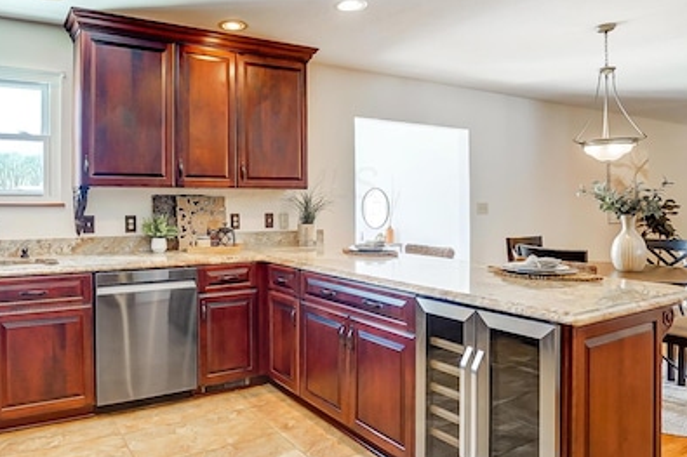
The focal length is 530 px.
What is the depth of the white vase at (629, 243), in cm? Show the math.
Edge pixels: (628, 214), (628, 272)
Physical span ~ 38.6 cm
Span in pixels = 272 - 214 = 58 px
Depth = focal length * physical span / span in pixels = 530 * 38.6 / 58 = 352.7 cm
